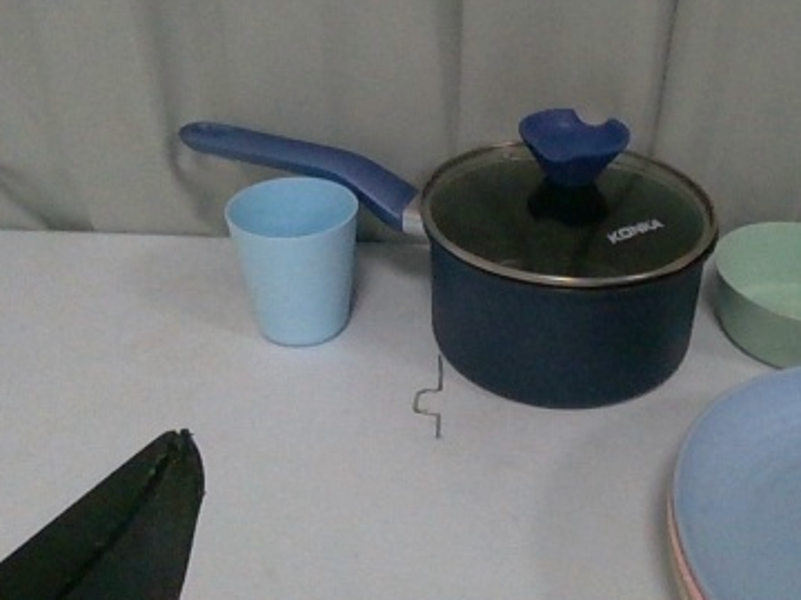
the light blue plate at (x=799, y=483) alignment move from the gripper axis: 157 mm right; 248 mm down.
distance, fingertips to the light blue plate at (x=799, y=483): 382 mm.
